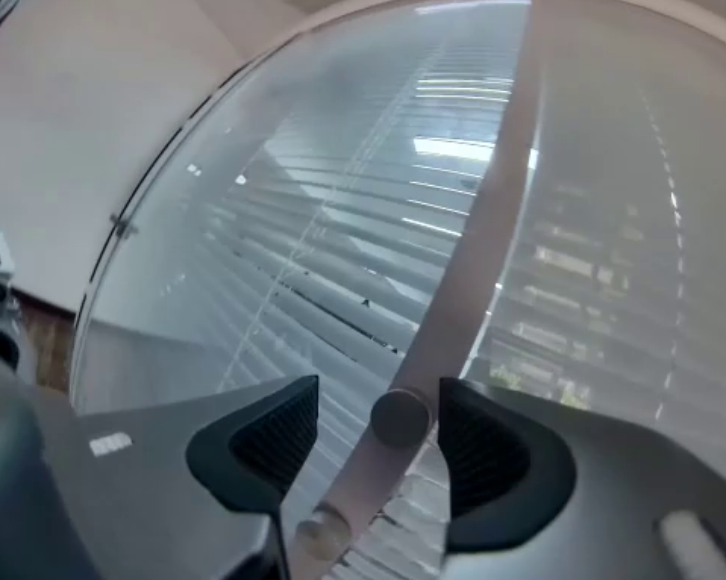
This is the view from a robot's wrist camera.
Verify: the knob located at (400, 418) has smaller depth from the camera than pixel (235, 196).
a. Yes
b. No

a. Yes

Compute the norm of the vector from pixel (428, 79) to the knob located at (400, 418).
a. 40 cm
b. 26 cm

a. 40 cm

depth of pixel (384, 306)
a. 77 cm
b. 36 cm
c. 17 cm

c. 17 cm

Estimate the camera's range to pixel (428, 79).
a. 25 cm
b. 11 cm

a. 25 cm

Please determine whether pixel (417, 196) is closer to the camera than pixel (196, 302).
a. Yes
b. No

a. Yes

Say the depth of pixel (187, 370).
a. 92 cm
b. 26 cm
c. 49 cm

b. 26 cm

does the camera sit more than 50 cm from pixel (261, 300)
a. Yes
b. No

b. No

